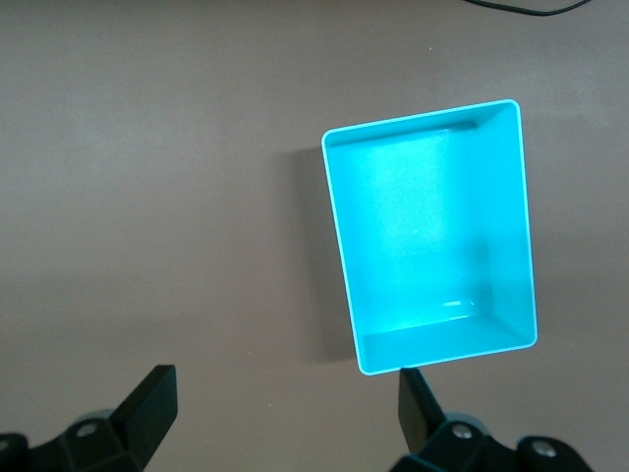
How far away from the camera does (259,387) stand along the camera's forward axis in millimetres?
612

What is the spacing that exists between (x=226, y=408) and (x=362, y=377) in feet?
0.74

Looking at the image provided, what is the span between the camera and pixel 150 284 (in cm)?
58.3

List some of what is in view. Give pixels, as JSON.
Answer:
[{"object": "bin", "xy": [338, 215]}]

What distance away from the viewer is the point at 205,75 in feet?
1.76

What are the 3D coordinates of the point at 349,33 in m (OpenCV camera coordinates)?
(0.046, -0.287, 0.533)

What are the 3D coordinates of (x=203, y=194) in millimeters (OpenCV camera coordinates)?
(-167, -64, 563)

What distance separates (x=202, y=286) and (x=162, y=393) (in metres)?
0.46

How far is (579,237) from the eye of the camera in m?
0.58

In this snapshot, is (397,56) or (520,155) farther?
(397,56)

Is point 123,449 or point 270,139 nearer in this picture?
point 123,449

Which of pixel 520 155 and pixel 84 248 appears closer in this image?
pixel 520 155

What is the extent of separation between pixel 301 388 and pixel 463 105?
1.648 ft

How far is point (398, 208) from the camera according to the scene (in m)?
0.57

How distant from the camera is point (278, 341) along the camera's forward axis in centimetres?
60.1

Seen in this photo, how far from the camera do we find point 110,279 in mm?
581

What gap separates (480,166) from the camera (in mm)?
554

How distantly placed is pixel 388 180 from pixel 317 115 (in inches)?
5.52
